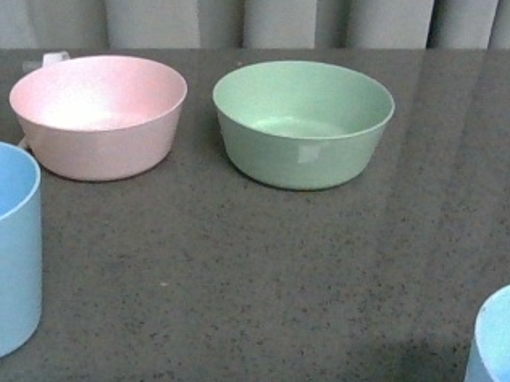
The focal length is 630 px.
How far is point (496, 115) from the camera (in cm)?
50.4
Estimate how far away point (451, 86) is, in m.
0.559
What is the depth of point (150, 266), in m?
0.349
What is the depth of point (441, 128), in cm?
49.0
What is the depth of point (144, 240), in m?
0.368
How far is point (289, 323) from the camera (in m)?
0.315
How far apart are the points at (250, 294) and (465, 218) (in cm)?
15.7
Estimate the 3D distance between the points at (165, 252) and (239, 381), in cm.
9.8
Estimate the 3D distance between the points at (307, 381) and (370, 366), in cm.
3.2
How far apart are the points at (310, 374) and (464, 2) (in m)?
0.440
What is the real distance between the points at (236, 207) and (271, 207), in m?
0.023
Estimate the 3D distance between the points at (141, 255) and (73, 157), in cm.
13.1
